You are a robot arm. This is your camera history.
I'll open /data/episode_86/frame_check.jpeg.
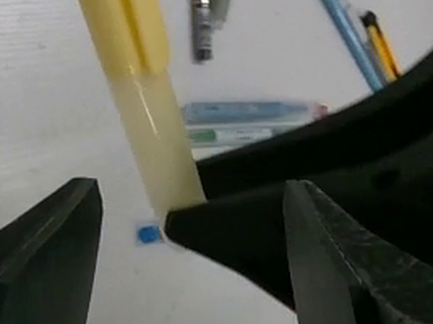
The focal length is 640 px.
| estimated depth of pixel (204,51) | 38.6 cm. |
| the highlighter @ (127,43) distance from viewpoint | 19.0 cm. |
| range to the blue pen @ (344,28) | 48.3 cm. |
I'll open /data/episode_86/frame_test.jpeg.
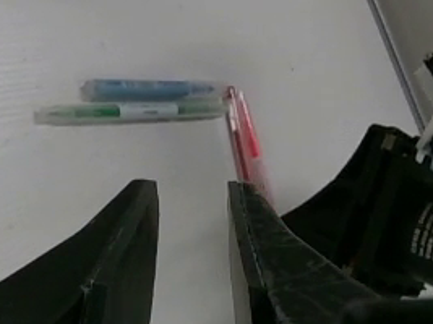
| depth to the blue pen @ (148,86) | 41.2 cm. |
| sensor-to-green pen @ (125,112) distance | 39.7 cm. |
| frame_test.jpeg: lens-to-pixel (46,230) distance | 34.7 cm. |
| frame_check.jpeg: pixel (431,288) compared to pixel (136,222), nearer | Pixel (431,288). |
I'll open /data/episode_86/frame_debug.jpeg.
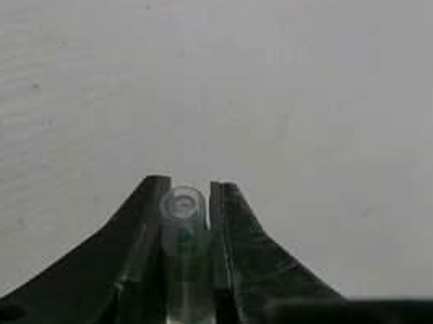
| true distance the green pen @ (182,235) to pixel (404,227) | 34.9 cm. |
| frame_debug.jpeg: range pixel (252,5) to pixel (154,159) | 9.7 cm. |
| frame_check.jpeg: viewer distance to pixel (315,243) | 10.6 cm. |
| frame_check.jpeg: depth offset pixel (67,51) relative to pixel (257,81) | -9.1 cm. |
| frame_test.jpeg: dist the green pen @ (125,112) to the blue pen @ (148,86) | 2.7 cm. |
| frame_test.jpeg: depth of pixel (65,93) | 37.9 cm. |
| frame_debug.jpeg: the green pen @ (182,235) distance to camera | 12.6 cm. |
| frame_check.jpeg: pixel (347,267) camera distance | 9.1 cm. |
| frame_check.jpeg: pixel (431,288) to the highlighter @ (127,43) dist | 13.1 cm. |
